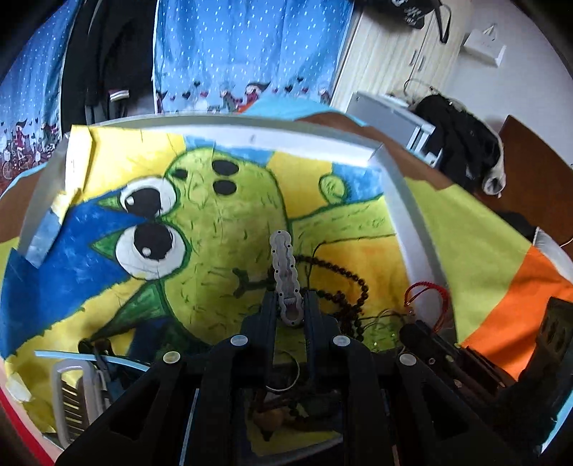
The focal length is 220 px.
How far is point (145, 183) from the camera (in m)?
0.149
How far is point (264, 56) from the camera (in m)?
0.522
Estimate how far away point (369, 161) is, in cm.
24.2
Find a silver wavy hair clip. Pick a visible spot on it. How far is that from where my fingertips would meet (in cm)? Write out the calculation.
Where the fingertips would meet: at (287, 298), depth: about 13.1 cm
Silver wavy hair clip: at (285, 267), depth: about 12.5 cm
Forward = object depth - fingertip depth = 12.5 - 13.1 = -0.6 cm
Right of the fingertips: about -0.1 cm
Down from the fingertips: about -2.0 cm
Distance = sqrt(forward^2 + right^2 + down^2) = sqrt((-0.6)^2 + (-0.1)^2 + (-2.0)^2) = 2.1 cm
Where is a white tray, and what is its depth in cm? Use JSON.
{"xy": [405, 215], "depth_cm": 21.4}
